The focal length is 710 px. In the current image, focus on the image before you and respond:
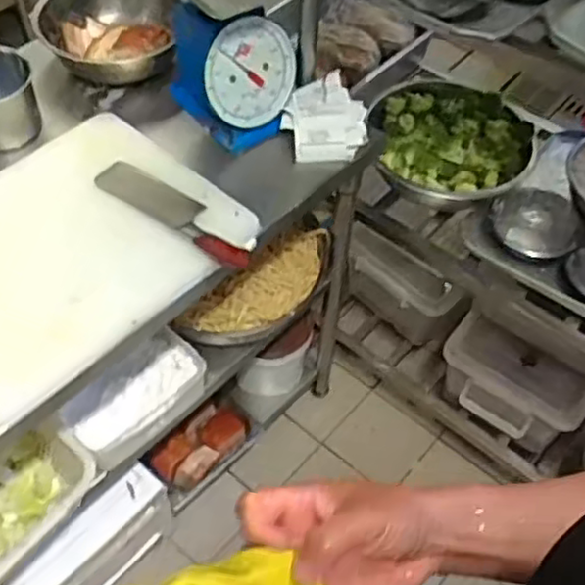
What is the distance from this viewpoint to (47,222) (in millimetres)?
992

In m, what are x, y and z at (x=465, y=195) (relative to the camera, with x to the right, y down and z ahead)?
(0.307, -0.172, 1.276)

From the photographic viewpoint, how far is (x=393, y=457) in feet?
5.751

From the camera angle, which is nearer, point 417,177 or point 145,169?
point 145,169

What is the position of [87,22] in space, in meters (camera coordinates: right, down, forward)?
(-0.337, -0.444, 1.183)

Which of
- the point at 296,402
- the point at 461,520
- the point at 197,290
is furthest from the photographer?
the point at 296,402

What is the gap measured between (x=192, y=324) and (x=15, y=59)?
19.17 inches

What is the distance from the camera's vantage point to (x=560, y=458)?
1573mm

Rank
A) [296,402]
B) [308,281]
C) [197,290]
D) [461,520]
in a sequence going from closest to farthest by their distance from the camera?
[461,520] < [197,290] < [308,281] < [296,402]

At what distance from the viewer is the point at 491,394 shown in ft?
4.880

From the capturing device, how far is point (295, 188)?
107.5cm

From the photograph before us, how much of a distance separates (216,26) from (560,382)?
3.251 ft

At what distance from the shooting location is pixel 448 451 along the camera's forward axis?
5.653 feet

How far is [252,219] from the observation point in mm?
1011

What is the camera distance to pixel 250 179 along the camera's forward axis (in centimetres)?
107.4

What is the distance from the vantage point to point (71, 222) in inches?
39.43

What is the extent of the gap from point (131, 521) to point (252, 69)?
808 millimetres

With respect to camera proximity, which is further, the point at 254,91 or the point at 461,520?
the point at 254,91

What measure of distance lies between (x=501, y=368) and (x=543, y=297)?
0.782 ft

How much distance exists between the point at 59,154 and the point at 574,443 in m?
1.225

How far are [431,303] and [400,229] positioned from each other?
316mm

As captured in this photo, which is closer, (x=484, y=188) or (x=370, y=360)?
(x=484, y=188)

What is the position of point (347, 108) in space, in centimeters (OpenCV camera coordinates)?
(8.3, -27.9, 109.3)
